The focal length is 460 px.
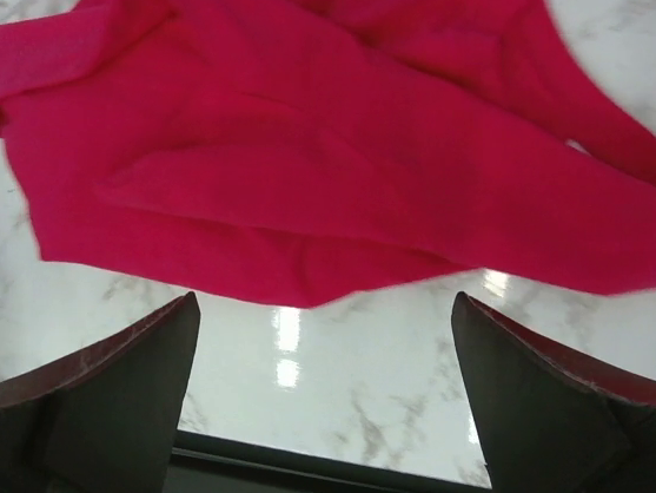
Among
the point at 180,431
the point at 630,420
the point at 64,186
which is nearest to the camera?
the point at 630,420

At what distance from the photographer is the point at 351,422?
31.4 cm

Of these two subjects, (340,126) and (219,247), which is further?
(219,247)

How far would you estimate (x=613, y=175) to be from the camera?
24.2 centimetres

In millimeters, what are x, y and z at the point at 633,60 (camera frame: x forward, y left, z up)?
(248, -167, 102)

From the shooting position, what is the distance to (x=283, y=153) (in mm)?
257

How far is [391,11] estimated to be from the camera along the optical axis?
0.831ft

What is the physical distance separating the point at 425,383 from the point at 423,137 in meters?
0.156

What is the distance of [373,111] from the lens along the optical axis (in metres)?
0.253

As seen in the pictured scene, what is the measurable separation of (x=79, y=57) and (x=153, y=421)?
239 mm

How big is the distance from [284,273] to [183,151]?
9.3 centimetres

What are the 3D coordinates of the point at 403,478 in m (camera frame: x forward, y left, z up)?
(0.312, -0.051, -0.157)

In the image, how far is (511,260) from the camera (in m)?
0.256

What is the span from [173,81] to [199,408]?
227mm

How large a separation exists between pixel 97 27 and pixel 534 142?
0.254 meters

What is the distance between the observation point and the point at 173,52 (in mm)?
267

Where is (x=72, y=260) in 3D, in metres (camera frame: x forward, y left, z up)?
(0.295, 0.164, -0.009)

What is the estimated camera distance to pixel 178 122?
27.3 centimetres

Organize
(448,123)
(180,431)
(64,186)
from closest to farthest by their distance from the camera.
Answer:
(448,123) → (64,186) → (180,431)

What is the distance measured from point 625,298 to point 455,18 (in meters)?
0.188

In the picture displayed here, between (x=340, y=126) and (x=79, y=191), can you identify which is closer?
(x=340, y=126)

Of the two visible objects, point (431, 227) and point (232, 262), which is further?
point (232, 262)

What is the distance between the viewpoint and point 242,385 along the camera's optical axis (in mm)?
329
